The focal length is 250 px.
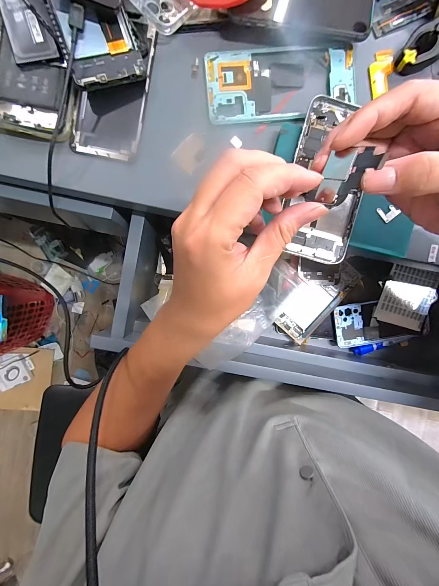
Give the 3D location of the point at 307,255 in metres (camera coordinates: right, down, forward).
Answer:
(0.094, -0.039, 0.263)

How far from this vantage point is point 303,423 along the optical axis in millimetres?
244

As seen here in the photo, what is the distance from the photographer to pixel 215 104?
0.888 ft

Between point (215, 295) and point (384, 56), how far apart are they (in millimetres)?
341

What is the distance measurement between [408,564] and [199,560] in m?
0.13

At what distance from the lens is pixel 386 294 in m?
0.43

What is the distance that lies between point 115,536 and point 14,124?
1.254ft

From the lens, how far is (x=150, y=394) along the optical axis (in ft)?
0.81

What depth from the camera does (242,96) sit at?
27.1 cm

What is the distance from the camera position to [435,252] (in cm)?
28.7

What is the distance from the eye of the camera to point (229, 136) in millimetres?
276

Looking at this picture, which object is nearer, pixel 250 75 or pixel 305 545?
pixel 305 545

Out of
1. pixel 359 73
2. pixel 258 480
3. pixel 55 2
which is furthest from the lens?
pixel 359 73

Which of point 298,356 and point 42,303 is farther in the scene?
point 42,303

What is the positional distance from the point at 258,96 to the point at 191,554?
0.41m

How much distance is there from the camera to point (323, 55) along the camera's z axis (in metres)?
0.27

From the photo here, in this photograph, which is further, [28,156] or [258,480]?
[28,156]

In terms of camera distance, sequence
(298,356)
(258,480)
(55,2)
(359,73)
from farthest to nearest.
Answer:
1. (298,356)
2. (359,73)
3. (55,2)
4. (258,480)

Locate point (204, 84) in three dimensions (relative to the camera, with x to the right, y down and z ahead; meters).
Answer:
(-0.016, -0.226, 0.270)

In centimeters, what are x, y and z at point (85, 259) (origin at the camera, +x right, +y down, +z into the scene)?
(-52.3, -13.0, 95.7)

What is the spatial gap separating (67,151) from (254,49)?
0.23 m

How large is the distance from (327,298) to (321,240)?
197 mm

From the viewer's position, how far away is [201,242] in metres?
0.15
